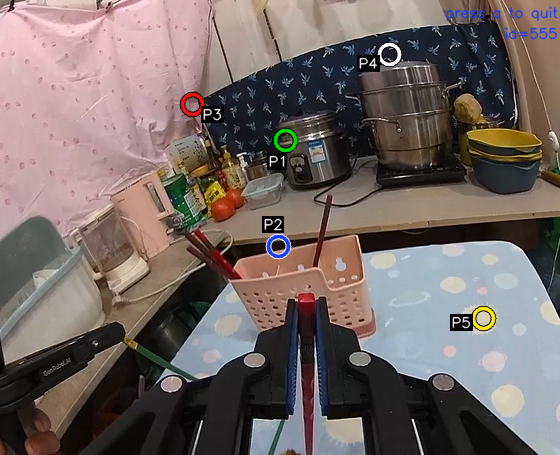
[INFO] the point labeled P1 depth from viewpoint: 36 inches
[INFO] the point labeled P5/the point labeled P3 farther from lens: the point labeled P3
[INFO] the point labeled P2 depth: 30 inches
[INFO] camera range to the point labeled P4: 33 inches
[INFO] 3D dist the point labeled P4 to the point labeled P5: 39 inches
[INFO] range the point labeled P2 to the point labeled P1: 16 inches
